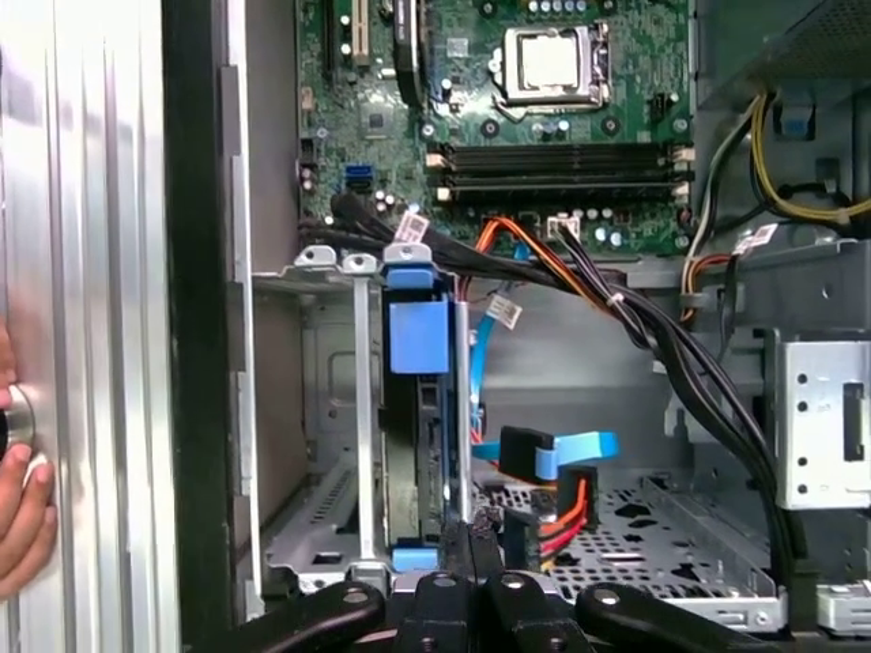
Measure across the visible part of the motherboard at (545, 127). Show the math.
Physical size ≈ 24.4 cm
Opposite edges: (301, 127), (692, 127)
Size in pixels = 692 - 301 = 391 px
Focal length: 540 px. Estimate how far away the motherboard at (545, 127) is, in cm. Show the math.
Depth = focal length · physical size / size in pixels = 540 · 24.4 / 391 = 33.7 cm
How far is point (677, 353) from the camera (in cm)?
25.4
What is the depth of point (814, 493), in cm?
19.2
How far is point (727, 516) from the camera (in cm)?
29.3
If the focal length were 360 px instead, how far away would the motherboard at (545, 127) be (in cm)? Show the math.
Depth = focal length · physical size / size in pixels = 360 · 24.4 / 391 = 22.5 cm
